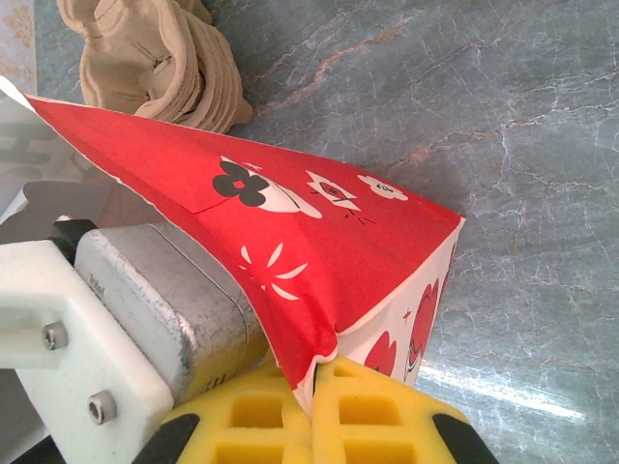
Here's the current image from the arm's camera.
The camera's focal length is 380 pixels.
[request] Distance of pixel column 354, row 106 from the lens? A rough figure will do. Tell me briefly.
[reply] Roughly 318 millimetres.
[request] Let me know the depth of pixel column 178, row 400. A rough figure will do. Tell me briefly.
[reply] About 65 millimetres from the camera.
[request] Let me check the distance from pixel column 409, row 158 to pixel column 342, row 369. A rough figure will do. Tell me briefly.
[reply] About 247 millimetres.
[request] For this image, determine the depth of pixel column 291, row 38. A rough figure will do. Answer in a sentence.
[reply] Its depth is about 338 millimetres.
